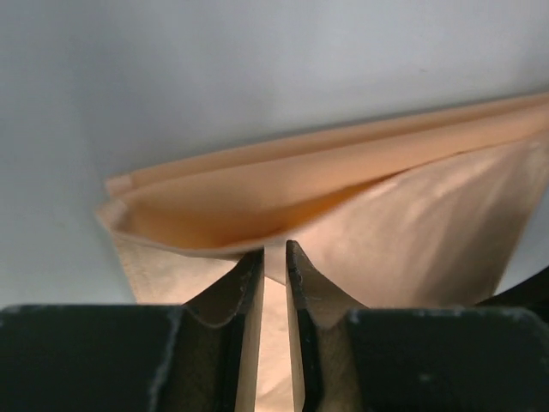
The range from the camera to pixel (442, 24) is 5.5 inches.
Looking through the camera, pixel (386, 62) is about 5.4 inches away.
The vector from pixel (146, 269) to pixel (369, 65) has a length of 4.9 inches.
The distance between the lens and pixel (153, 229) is 5.1 inches.
